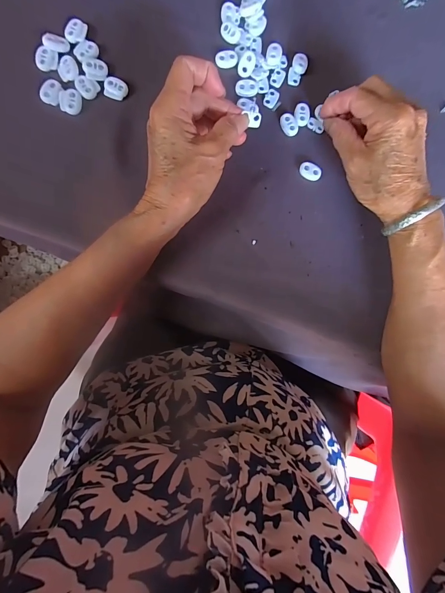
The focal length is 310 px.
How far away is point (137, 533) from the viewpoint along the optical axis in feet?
0.555

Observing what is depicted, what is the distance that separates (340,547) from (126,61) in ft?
1.465

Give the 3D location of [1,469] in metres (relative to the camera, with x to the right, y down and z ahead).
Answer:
(-0.147, 0.115, 0.206)

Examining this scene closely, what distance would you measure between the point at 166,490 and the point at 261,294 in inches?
7.37

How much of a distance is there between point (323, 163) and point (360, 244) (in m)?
0.092

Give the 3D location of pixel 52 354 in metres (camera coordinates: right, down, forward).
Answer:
(-0.144, 0.049, 0.261)

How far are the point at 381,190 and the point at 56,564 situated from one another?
1.083 feet

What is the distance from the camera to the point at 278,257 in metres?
0.313

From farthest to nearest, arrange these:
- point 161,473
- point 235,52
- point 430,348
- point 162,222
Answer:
point 235,52 → point 430,348 → point 162,222 → point 161,473

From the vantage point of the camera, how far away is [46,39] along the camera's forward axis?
28.7 cm

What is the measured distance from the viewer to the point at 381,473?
0.366m

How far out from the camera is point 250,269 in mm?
309

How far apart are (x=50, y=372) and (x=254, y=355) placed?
0.758ft

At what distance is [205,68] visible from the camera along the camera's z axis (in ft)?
0.803

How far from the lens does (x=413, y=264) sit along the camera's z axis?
271 millimetres

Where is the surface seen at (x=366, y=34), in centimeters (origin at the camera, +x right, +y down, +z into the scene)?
(15.4, -28.0, 33.0)

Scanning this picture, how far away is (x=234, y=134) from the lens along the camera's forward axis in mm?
263

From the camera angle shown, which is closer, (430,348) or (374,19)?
(430,348)

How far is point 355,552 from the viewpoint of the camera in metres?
0.210

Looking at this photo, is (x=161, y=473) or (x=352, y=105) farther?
(x=352, y=105)

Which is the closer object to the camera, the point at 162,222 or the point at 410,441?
the point at 162,222

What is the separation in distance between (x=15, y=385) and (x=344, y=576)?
0.884 ft

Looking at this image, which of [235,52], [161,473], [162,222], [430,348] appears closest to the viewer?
[161,473]
